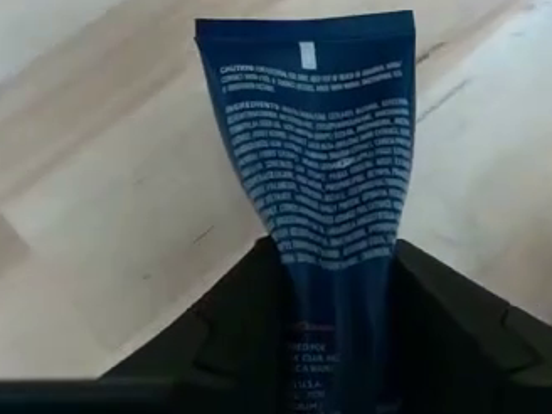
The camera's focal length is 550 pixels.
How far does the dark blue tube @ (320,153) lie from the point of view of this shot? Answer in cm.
8.7 cm.

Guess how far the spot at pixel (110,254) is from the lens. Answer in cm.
13.4 cm.

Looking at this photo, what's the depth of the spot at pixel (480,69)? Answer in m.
0.147 m.

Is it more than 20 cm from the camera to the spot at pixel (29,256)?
No.

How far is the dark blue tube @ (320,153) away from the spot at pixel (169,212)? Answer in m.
0.061 m.

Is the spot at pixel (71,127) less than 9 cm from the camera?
No.

